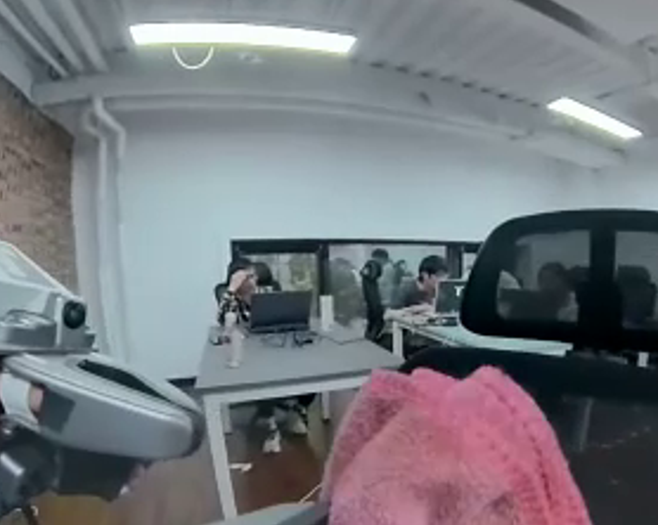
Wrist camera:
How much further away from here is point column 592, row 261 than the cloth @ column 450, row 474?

Around 0.27 m deeper.

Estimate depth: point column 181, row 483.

The camera is 1.60 m from point column 181, row 483.

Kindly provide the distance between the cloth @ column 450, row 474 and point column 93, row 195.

Just about 3.52 m.

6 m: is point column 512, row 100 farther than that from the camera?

no

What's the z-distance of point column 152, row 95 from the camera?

2.49 m.

